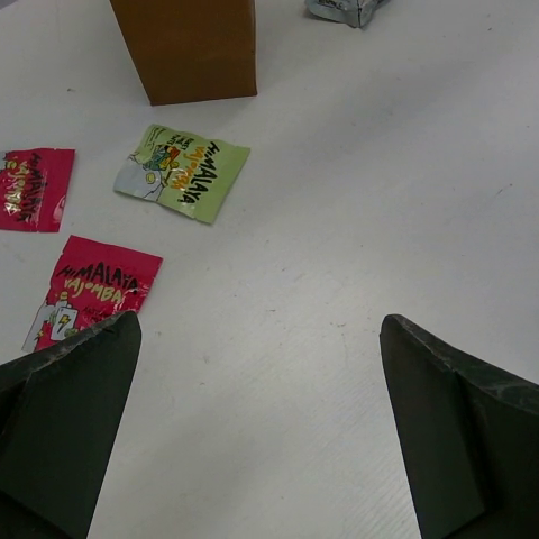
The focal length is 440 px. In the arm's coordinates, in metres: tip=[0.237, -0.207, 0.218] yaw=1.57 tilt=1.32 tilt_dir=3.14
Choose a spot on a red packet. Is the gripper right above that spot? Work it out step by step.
Red packet: pixel (18, 191)
Going straight down, the gripper lands at: (270, 409)
Error right in the image ≈ -0.236 m
Error up in the image ≈ 0.195 m
Image right, in the arm's axes = (cos(yaw), sin(yaw)) = (cos(1.57), sin(1.57)) = (0.001, 1.000)
Image up, in the arm's axes = (-sin(yaw), cos(yaw)) = (-1.000, 0.001)
Move = error right · image right + error up · image up = -0.236 · (0.001, 1.000) + 0.195 · (-1.000, 0.001) = (-0.195, -0.236) m
Goal = tip + move = (0.237, -0.207) + (-0.195, -0.236) = (0.042, -0.443) m
Length of the move = √((-0.195)² + (-0.236)²) = 0.306 m
Lined up (within 0.02 m)? 0.306 ≥ 0.02, so no
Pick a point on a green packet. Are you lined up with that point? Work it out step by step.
Green packet: pixel (183, 171)
Going straight down, the gripper lands at: (270, 409)
Error right in the image ≈ -0.081 m
Error up in the image ≈ 0.212 m
Image right, in the arm's axes = (cos(yaw), sin(yaw)) = (cos(1.57), sin(1.57)) = (0.001, 1.000)
Image up, in the arm's axes = (-sin(yaw), cos(yaw)) = (-1.000, 0.001)
Move = error right · image right + error up · image up = -0.081 · (0.001, 1.000) + 0.212 · (-1.000, 0.001) = (-0.212, -0.081) m
Goal = tip + move = (0.237, -0.207) + (-0.212, -0.081) = (0.025, -0.288) m
Length of the move = √((-0.212)² + (-0.081)²) = 0.227 m
Lined up (within 0.02 m)? 0.227 ≥ 0.02, so no
